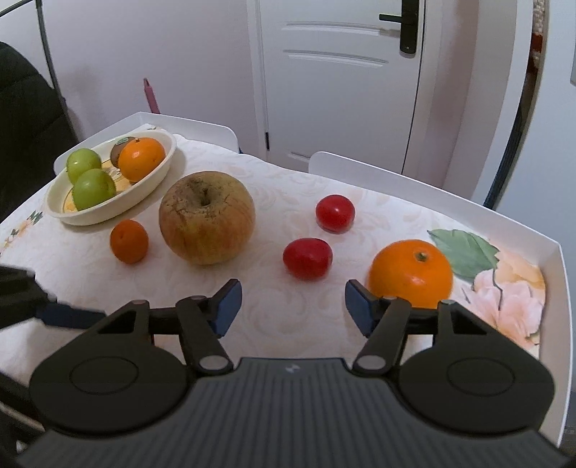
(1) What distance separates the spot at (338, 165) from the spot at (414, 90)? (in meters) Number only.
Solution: 0.875
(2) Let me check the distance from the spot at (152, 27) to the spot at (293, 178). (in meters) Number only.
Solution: 0.931
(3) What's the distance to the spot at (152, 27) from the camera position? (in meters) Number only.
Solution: 0.685
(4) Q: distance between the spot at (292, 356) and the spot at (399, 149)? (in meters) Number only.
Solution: 1.106
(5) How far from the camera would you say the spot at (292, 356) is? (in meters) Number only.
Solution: 0.149
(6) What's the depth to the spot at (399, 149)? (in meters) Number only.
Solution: 1.070
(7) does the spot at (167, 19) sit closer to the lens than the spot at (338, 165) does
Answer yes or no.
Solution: no
